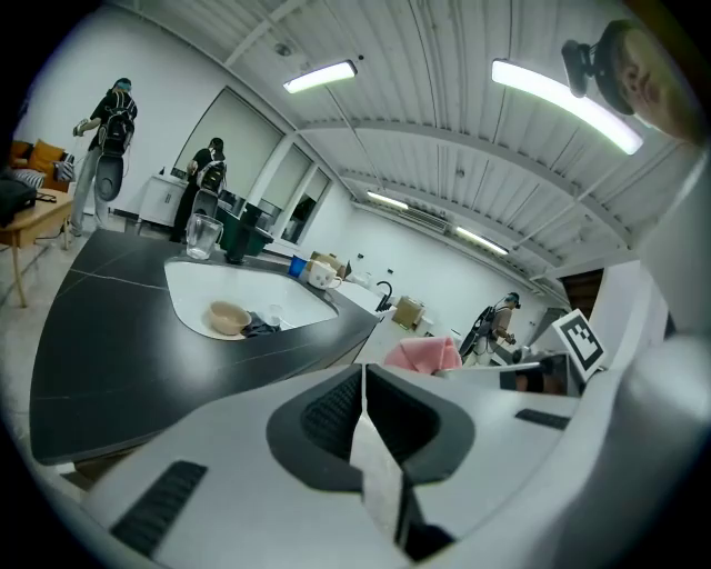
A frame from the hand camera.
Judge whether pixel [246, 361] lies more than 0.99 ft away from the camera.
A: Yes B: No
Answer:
B: No
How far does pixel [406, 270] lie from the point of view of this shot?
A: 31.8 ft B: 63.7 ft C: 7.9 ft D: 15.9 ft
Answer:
D: 15.9 ft
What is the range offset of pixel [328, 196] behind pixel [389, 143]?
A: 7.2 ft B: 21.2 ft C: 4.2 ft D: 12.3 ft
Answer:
A: 7.2 ft
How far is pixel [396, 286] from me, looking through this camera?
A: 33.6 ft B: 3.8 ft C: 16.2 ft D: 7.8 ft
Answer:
C: 16.2 ft
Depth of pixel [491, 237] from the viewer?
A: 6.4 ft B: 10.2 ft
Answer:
B: 10.2 ft
